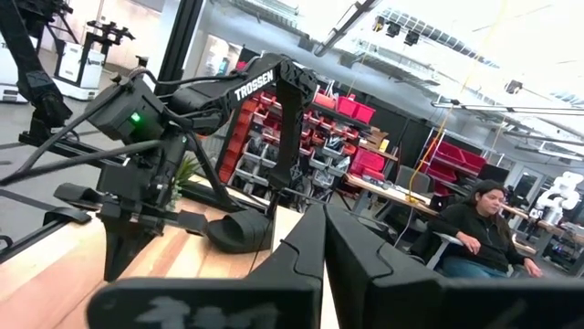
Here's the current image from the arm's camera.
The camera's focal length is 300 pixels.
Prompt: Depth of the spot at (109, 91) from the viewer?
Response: The spot at (109, 91) sits about 33.7 cm away.

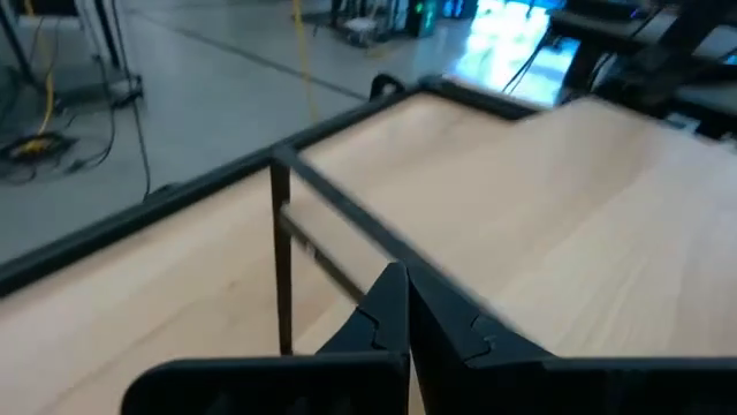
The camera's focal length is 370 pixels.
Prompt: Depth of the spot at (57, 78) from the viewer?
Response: The spot at (57, 78) sits about 245.5 cm away.

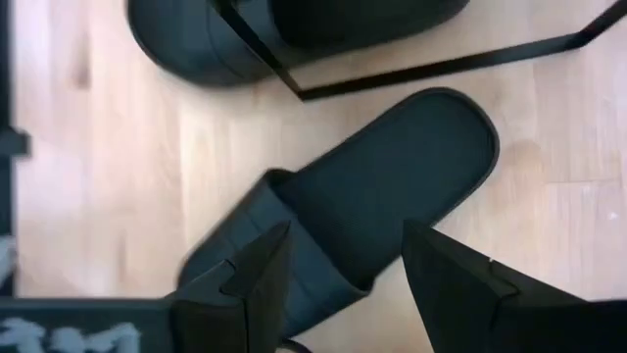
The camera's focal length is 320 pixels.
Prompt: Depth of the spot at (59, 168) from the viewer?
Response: The spot at (59, 168) sits about 30.8 cm away.

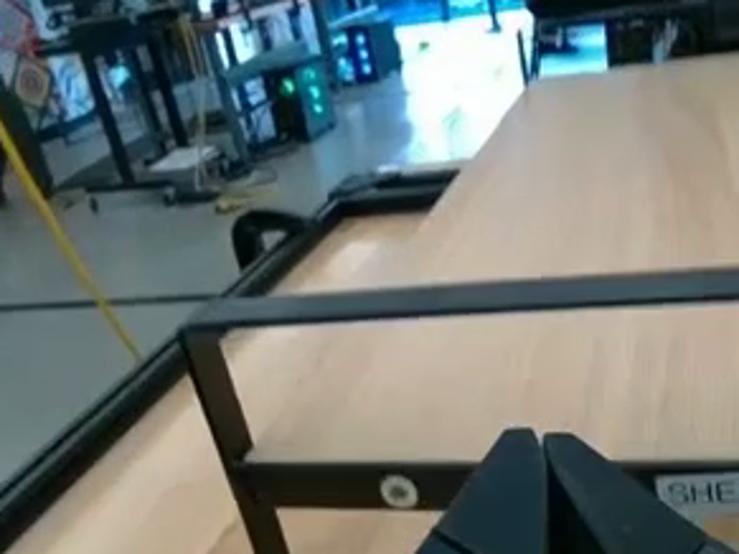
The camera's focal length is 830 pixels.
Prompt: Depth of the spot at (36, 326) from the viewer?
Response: The spot at (36, 326) sits about 328.5 cm away.

